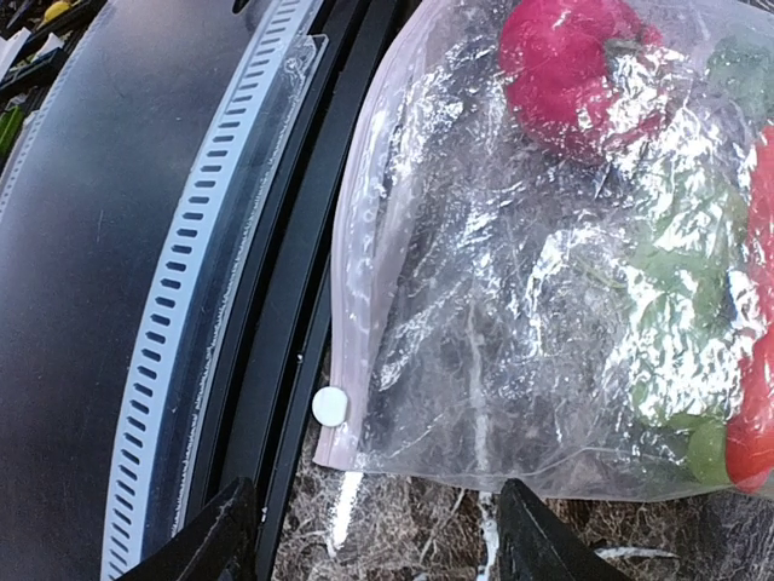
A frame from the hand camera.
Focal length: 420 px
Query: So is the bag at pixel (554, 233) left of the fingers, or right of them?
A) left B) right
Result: B
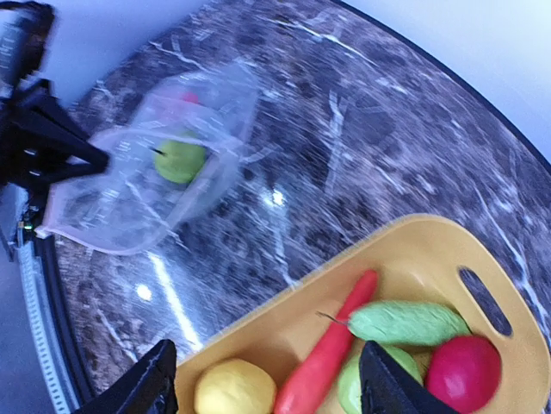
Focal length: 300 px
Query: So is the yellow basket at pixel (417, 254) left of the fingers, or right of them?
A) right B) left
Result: A
